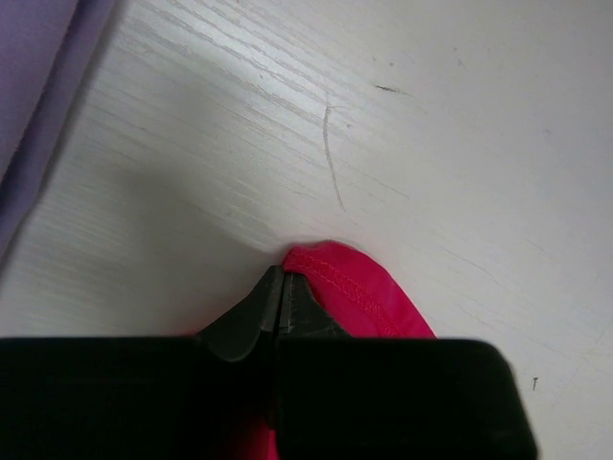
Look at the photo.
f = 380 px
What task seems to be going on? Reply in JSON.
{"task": "gripping or handling a piece of fabric"}
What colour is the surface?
White or off-white
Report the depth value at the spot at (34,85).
0.088 m
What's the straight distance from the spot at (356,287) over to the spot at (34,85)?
0.125 m
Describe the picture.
A dark gripper is at the edge of a stitched pinkish-red cloth on a scuffed pale surface, with purple-grey fabric at the upper left.
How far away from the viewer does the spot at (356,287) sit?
0.157 m
